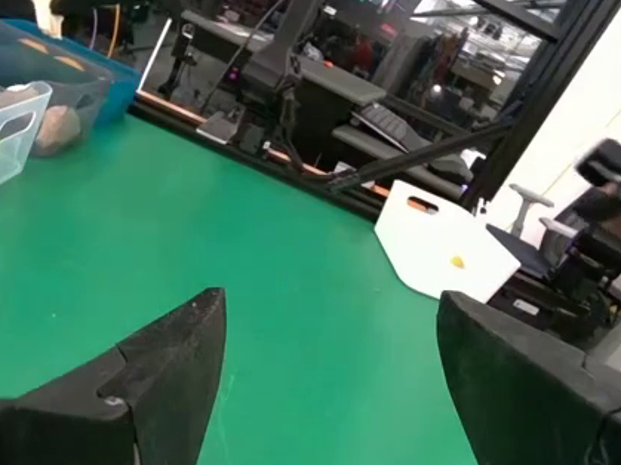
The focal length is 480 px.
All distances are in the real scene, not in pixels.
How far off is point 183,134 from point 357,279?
378mm

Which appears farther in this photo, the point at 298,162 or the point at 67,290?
the point at 298,162

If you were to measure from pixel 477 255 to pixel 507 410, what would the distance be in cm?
61.6

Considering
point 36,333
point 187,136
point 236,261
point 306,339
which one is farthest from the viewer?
point 187,136

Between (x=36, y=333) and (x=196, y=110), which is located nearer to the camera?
(x=36, y=333)

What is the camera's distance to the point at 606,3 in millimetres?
697

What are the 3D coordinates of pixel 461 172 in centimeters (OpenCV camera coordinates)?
(26.8, -10.7, 87.4)

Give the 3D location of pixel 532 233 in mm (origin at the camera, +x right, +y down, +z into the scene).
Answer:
(1384, 6, 3085)

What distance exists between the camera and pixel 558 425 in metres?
0.065

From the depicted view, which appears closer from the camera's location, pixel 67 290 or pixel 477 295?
pixel 67 290

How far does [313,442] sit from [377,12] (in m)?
1.306

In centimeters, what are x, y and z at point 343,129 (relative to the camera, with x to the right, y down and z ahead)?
(7.3, -23.5, 110.7)

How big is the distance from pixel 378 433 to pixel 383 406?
33mm

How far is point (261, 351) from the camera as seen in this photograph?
375 mm

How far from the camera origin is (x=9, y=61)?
0.561m

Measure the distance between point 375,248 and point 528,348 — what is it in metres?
0.619

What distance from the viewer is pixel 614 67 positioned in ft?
9.916

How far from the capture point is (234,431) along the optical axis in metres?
0.294

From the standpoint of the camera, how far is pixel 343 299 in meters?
0.512

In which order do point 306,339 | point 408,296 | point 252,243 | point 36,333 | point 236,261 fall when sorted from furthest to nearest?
point 408,296 → point 252,243 → point 236,261 → point 306,339 → point 36,333

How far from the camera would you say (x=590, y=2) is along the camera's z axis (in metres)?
0.701

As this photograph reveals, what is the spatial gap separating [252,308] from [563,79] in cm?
60.2

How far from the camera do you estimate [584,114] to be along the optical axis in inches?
122.87
